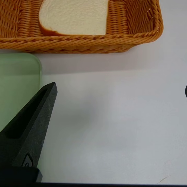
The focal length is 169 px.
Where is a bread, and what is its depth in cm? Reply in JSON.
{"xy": [74, 16], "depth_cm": 32.2}
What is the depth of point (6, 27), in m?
0.31
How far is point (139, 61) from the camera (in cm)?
35.0
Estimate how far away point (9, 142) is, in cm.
6.7
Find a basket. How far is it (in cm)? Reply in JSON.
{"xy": [63, 41], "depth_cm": 24.8}
